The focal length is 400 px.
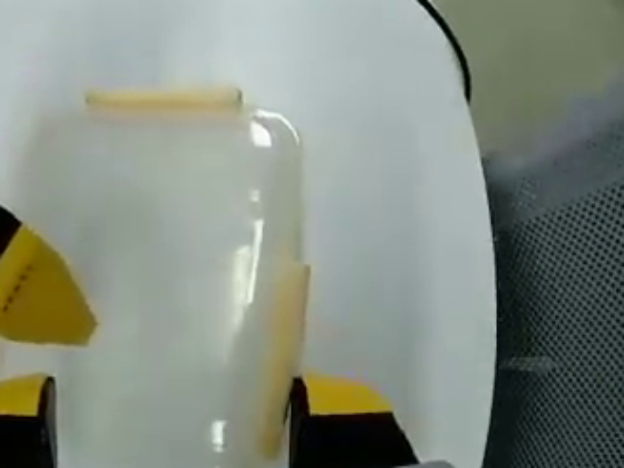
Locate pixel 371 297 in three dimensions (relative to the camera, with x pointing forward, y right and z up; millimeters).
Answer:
(197, 31, -31)

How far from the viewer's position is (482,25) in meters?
1.199

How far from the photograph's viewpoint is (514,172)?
0.209 meters

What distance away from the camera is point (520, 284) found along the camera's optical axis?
0.220 meters

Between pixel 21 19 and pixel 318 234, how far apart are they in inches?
11.27

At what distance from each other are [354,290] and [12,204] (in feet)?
0.667

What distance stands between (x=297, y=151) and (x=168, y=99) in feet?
0.271

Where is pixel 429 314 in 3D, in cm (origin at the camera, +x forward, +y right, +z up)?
(19.7, 6.1, -4.1)

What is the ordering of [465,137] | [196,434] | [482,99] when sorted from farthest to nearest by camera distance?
[482,99]
[465,137]
[196,434]

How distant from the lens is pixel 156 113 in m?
0.213

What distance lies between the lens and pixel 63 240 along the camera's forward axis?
191mm

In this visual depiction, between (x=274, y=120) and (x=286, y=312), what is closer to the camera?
(x=286, y=312)

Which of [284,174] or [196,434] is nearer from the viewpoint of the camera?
[196,434]

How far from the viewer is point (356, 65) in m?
0.228

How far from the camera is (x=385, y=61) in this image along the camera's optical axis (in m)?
0.231

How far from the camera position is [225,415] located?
179mm

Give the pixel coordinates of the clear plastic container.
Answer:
(162, 286)

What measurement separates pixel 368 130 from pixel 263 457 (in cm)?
17.7
